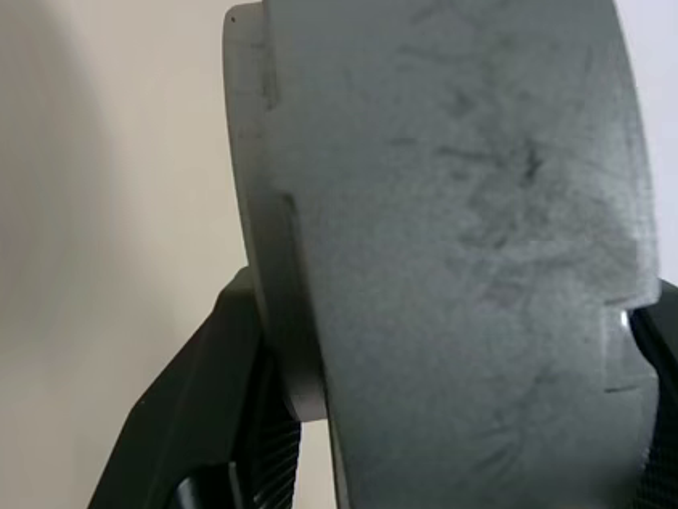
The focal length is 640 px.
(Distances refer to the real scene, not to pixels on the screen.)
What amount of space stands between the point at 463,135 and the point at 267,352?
0.033m

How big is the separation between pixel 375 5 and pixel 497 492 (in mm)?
49

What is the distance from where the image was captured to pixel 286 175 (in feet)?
0.186

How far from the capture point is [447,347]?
5.6 centimetres

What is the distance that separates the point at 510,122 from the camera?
5.7 cm

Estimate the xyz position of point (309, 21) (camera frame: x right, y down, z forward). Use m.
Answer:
(-0.003, -0.022, 0.060)

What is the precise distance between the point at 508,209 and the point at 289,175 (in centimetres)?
2.0

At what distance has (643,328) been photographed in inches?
2.75

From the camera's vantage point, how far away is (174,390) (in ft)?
0.223

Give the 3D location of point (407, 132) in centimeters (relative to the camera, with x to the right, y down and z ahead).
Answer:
(0.6, -1.1, 5.7)

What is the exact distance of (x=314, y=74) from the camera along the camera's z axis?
0.192 feet

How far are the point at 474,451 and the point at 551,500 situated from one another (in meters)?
0.011

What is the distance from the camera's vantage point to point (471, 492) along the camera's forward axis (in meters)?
0.062

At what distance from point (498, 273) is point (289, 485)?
4.3cm

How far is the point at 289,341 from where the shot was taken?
0.229 feet

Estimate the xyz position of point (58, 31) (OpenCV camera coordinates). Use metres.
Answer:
(-0.082, -0.066, 0.187)

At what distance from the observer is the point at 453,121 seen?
5.7 centimetres

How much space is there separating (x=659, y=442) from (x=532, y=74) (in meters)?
0.040
